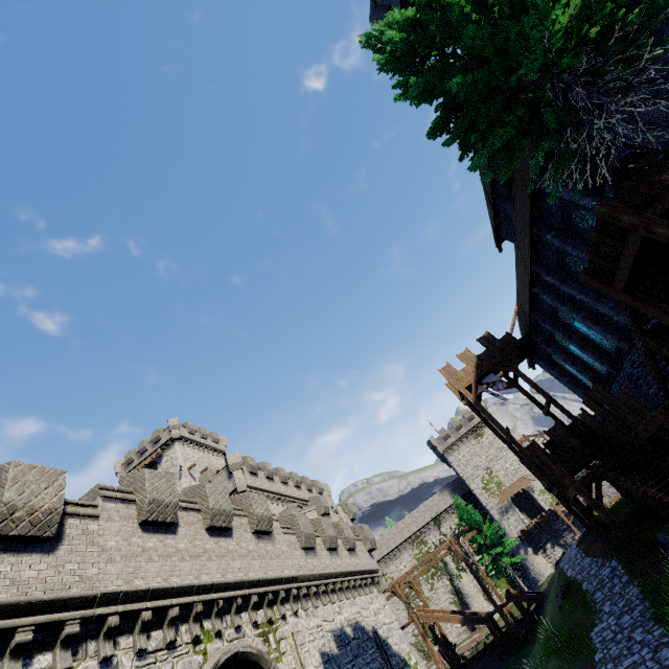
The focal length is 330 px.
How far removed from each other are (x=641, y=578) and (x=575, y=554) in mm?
7677

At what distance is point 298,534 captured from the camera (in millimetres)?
18422

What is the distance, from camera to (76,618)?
8039 mm

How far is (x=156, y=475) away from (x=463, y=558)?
26699 mm

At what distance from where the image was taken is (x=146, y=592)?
9680 millimetres

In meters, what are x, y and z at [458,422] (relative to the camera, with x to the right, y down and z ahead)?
(20.83, 14.85, 56.25)

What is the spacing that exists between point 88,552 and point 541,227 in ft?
72.0

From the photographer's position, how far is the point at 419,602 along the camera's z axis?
49.8 m

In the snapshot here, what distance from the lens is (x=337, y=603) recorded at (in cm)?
1839

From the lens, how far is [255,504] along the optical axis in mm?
16266

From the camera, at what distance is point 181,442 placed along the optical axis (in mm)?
47125

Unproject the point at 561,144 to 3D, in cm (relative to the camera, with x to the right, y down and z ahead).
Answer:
(590, -492, 868)

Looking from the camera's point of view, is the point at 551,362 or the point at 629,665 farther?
the point at 551,362

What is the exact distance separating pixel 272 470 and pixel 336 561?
61.2ft

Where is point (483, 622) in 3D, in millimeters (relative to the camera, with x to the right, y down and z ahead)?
(11689, 22600, 26250)

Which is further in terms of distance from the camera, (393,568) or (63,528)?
(393,568)

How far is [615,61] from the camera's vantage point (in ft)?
26.2

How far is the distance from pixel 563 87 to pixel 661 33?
122 inches

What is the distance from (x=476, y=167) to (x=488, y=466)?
52978mm

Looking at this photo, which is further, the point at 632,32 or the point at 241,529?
the point at 241,529

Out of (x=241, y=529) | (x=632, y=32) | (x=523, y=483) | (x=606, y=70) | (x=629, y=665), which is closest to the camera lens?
(x=632, y=32)

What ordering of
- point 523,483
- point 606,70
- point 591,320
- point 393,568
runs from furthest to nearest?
point 393,568, point 523,483, point 591,320, point 606,70

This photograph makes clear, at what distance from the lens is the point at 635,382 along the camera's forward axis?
17.9 metres
